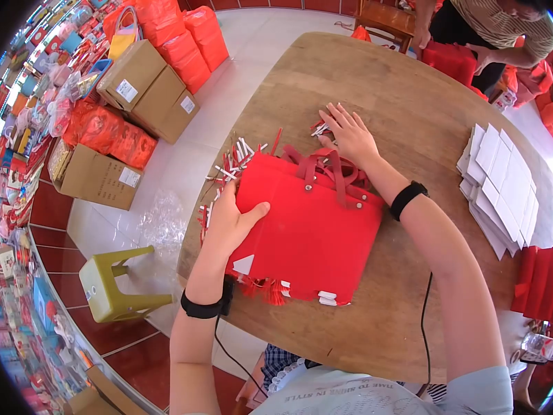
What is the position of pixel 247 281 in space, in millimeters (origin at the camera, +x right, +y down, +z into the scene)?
(-51, 126, 348)

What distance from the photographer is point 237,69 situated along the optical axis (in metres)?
1.521

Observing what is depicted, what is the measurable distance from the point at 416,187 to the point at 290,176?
193mm

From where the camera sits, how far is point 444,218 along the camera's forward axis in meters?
0.217

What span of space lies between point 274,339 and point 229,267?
0.157m

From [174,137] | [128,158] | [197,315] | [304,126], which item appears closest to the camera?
[197,315]

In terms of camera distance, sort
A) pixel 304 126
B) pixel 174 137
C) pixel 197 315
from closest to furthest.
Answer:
pixel 197 315 → pixel 304 126 → pixel 174 137

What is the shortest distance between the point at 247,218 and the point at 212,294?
0.390 ft

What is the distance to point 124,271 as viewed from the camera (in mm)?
1183

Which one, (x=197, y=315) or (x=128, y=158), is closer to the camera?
(x=197, y=315)

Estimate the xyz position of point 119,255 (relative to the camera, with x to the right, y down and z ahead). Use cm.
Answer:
(-104.4, 30.8, 109.9)

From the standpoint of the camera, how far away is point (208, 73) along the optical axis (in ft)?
4.440

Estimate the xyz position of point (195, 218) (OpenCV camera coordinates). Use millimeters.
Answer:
(-160, 20, 398)

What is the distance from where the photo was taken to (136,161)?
1.218m

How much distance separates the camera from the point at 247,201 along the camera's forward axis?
316 millimetres

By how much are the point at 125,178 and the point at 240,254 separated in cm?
130.1

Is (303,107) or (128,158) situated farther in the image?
(128,158)

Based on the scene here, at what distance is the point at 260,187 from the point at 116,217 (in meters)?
3.327

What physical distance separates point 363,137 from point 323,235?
18.9 centimetres

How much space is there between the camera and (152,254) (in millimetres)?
1178

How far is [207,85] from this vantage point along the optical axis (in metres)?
1.370

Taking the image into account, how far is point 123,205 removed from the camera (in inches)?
47.26

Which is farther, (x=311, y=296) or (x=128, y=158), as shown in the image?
(x=128, y=158)
